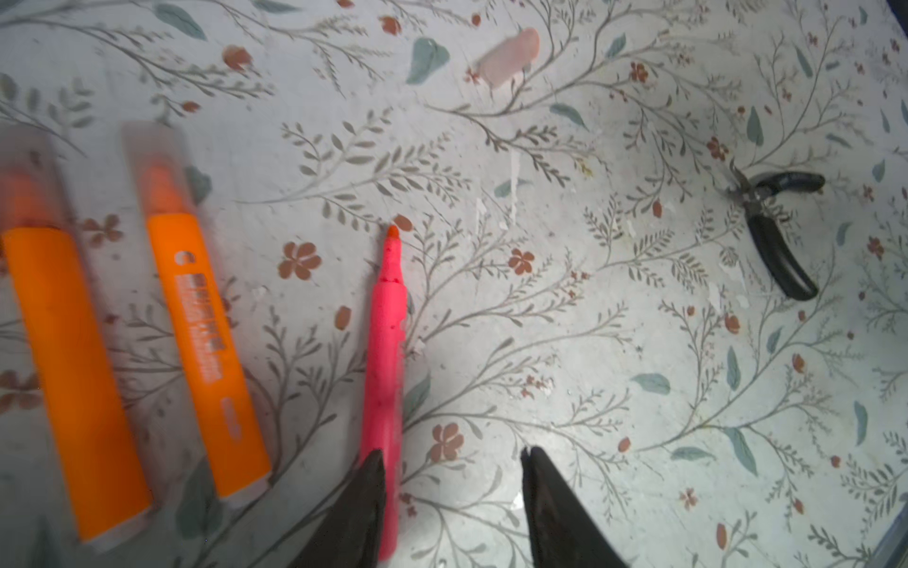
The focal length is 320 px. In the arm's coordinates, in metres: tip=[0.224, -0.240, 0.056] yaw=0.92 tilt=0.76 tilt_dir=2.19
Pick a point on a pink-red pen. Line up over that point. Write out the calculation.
Pink-red pen: at (383, 429)
Where the gripper would land: (426, 435)
Gap right in the image ~ -0.019 m
Gap up in the image ~ 0.005 m
Image right, in the arm's axes = (cos(yaw), sin(yaw)) = (cos(0.92), sin(0.92)) = (0.606, 0.796)
Image up, in the arm's axes = (-sin(yaw), cos(yaw)) = (-0.796, 0.606)
Move = gap right * image right + gap up * image up = -0.019 * (0.606, 0.796) + 0.005 * (-0.796, 0.606) = (-0.015, -0.012) m
Goal = tip + move = (0.224, -0.240) + (-0.015, -0.012) = (0.209, -0.252) m
Length of the move = sqrt((-0.015)**2 + (-0.012)**2) = 0.019 m
Lined up already (within 0.02 m)? 0.019 < 0.02, so yes
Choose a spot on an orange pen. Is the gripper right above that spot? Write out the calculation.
Orange pen: at (225, 412)
Where the gripper would land: (426, 435)
Gap right in the image ~ -0.072 m
Gap up in the image ~ 0.013 m
Image right, in the arm's axes = (cos(yaw), sin(yaw)) = (cos(0.92), sin(0.92)) = (0.606, 0.796)
Image up, in the arm's axes = (-sin(yaw), cos(yaw)) = (-0.796, 0.606)
Move = gap right * image right + gap up * image up = -0.072 * (0.606, 0.796) + 0.013 * (-0.796, 0.606) = (-0.054, -0.049) m
Goal = tip + move = (0.224, -0.240) + (-0.054, -0.049) = (0.170, -0.289) m
Length of the move = sqrt((-0.054)**2 + (-0.049)**2) = 0.073 m
Lined up (within 0.02 m)? 0.073 >= 0.02, so no
